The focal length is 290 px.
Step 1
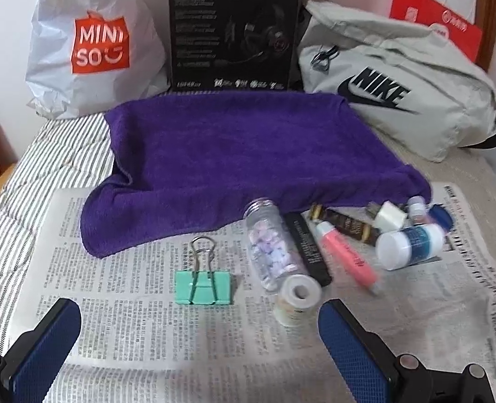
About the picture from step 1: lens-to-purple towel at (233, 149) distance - 34 centimeters
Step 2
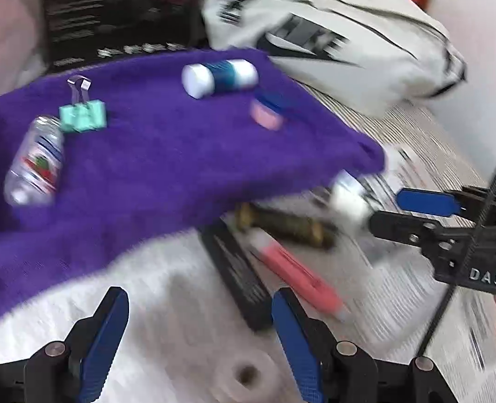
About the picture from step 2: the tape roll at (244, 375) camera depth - 14 centimeters
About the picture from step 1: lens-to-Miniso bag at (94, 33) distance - 29 centimeters
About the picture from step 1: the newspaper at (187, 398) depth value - 14 centimeters
